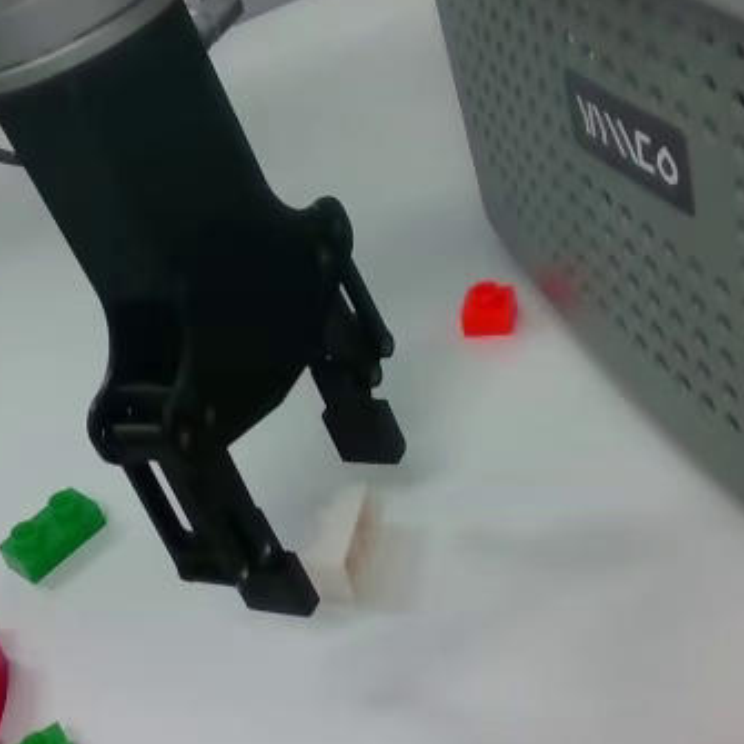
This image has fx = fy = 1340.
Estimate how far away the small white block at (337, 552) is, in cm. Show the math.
Real size ≈ 3.4 cm
Edges: (322, 598), (360, 484)
Apparent size = √((360 - 322)² + (598 - 484)²) = 120 px
Distance = focal length × real size / apparent size = 1340 × 3.4 / 120 = 38.0 cm
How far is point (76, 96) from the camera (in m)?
0.266
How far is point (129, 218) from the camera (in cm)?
28.2
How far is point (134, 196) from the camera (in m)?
0.280
